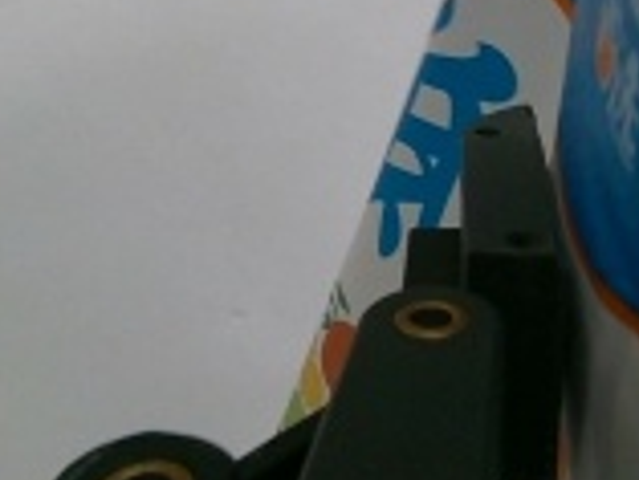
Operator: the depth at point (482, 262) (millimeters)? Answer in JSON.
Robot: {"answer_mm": 81}
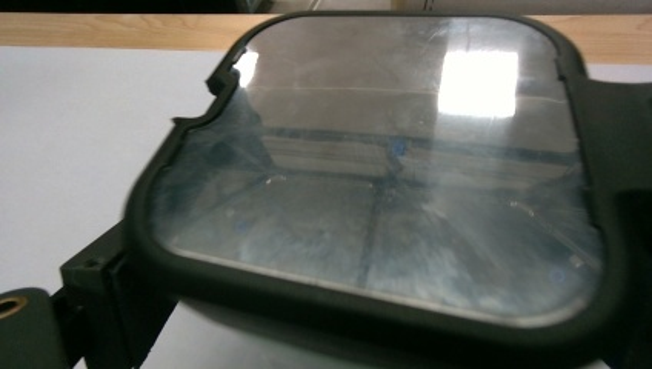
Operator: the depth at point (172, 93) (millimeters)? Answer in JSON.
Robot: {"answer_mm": 227}
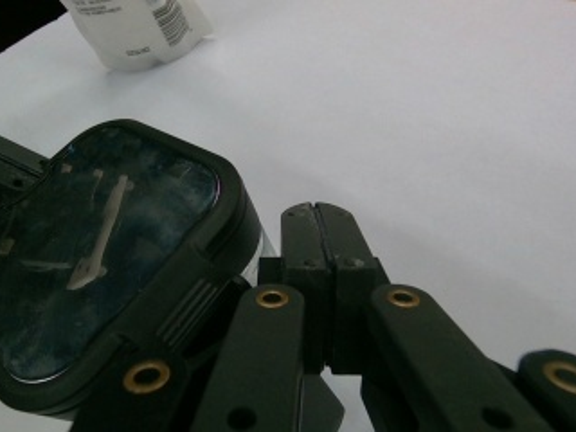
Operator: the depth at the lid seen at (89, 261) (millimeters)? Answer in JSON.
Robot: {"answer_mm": 94}
